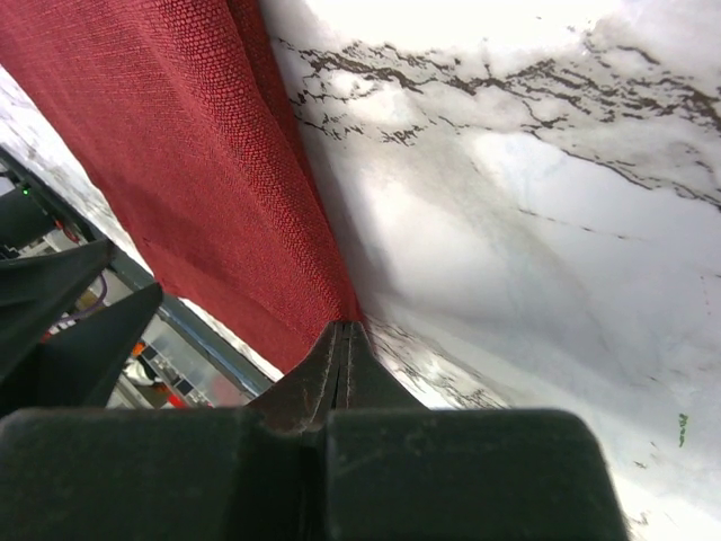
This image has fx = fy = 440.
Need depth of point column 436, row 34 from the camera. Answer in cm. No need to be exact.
8 centimetres
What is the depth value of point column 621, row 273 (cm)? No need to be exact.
9 centimetres
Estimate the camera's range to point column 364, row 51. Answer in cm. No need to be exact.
9 centimetres
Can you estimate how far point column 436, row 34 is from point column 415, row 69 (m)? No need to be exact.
0.01 metres
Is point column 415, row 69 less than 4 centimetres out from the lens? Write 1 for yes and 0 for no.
0
